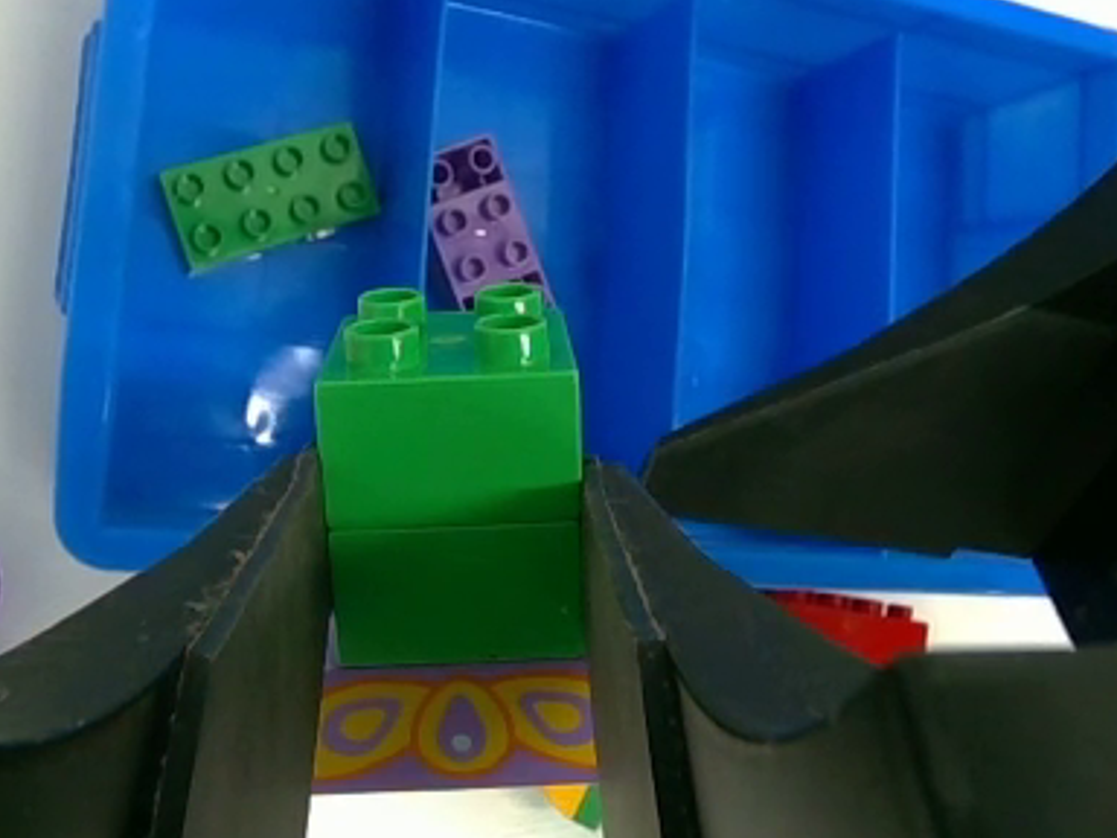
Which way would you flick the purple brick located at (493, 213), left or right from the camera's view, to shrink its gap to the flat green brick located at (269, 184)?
left
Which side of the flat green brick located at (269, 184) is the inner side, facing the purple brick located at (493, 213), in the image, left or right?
right
